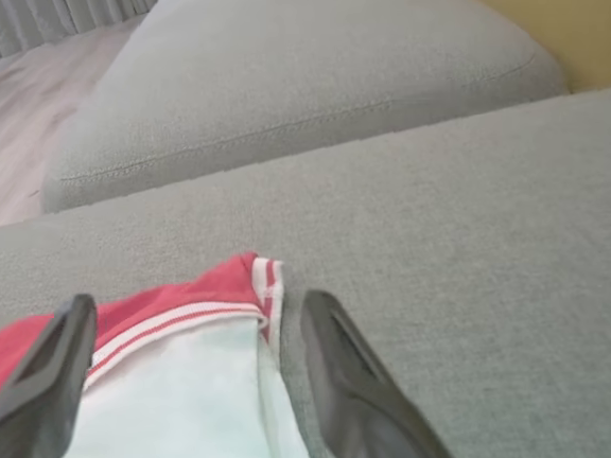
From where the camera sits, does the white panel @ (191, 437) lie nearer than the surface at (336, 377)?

no

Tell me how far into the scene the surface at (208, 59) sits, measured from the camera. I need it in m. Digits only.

0.643

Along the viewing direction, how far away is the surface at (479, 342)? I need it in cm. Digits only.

19.4

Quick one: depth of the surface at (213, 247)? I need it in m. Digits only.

0.271

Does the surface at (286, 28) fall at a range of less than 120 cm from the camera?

yes

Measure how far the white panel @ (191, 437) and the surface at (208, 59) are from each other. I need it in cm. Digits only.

56.2

